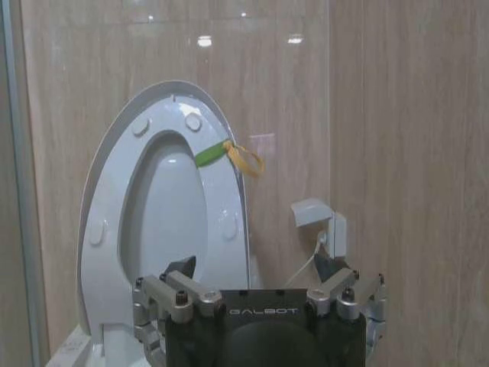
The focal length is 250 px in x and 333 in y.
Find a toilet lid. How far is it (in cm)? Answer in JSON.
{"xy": [155, 210], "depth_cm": 59.4}
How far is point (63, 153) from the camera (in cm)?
87.1
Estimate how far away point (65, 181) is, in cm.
87.2
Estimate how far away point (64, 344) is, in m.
0.596
